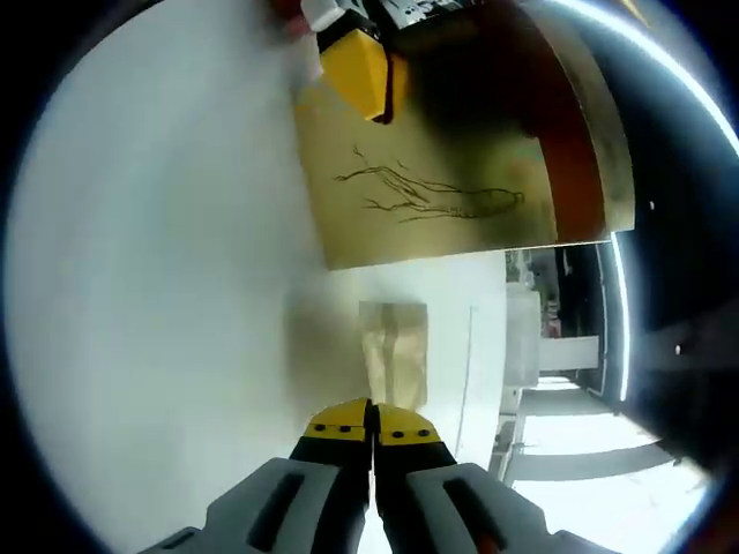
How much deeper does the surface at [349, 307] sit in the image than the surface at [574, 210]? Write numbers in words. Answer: nine centimetres
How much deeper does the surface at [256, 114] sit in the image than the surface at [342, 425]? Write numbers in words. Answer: two centimetres
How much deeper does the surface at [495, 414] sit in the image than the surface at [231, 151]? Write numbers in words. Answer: sixty-seven centimetres
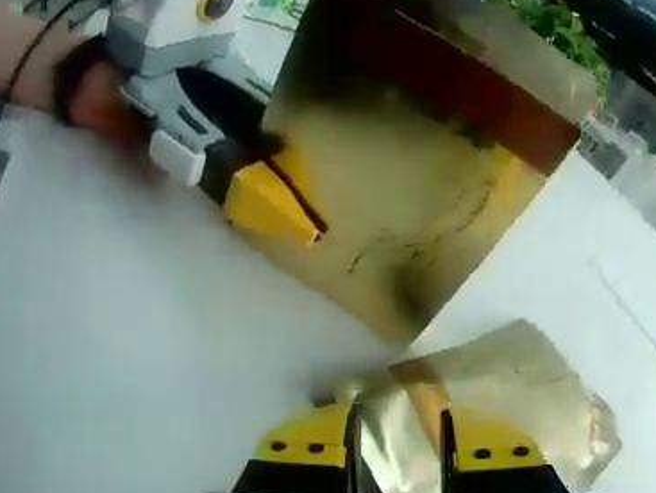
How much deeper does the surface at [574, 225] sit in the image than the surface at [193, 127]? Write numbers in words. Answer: twenty-eight centimetres
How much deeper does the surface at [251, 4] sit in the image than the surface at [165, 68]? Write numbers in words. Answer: forty-six centimetres
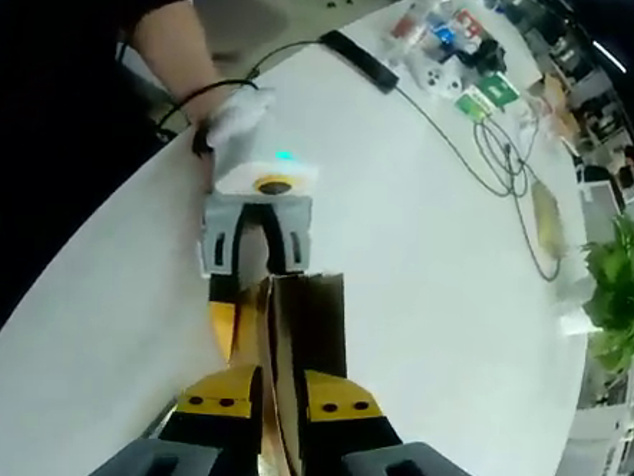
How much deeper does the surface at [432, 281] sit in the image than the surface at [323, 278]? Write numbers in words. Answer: twenty-six centimetres
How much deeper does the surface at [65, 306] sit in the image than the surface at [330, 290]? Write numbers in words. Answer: six centimetres
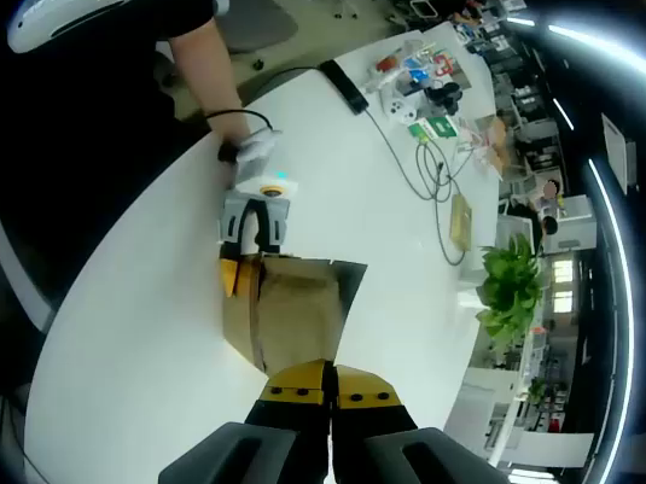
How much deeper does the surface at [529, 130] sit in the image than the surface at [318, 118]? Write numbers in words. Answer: three hundred fifty centimetres
